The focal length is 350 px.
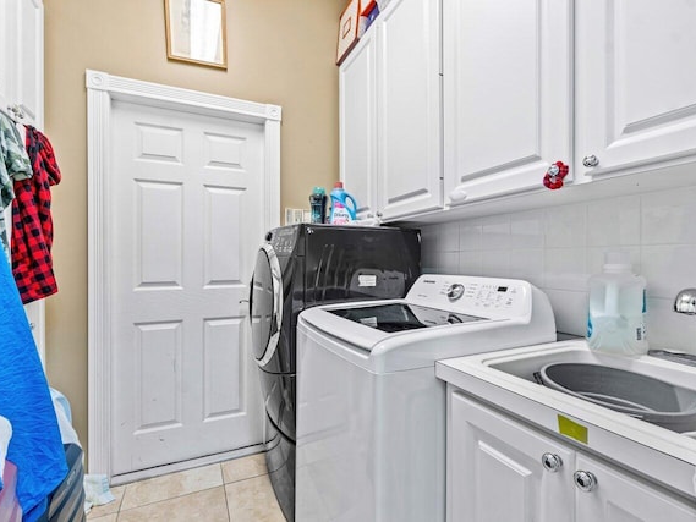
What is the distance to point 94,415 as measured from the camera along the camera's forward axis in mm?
1849

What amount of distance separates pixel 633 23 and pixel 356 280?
1.21 m

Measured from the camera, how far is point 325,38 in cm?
235

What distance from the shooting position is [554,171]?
2.98 ft

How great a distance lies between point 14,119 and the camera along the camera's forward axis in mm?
1419

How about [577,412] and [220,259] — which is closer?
[577,412]

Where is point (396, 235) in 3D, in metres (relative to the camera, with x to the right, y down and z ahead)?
(0.25, -0.13, 1.73)

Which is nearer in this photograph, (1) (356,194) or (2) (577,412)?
(2) (577,412)

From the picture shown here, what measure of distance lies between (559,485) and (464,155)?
3.26ft

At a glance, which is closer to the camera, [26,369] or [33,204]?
[26,369]

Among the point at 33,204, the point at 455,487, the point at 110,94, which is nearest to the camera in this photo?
the point at 455,487

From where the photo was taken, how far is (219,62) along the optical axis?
6.83 ft

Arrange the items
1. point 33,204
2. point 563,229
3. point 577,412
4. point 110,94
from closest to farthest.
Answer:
point 577,412 → point 563,229 → point 33,204 → point 110,94

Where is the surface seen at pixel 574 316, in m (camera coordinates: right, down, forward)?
(0.79, 0.19, 1.20)

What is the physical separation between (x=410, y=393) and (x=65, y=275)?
6.11 feet

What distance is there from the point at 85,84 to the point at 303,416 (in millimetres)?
1972

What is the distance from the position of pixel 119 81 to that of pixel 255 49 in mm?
789

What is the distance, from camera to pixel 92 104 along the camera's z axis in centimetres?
182

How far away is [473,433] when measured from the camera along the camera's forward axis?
82 cm

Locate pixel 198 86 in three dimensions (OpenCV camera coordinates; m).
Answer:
(-0.86, -1.02, 2.05)

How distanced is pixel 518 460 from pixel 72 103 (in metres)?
2.40

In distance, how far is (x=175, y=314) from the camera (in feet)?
6.70

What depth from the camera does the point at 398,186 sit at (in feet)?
5.30
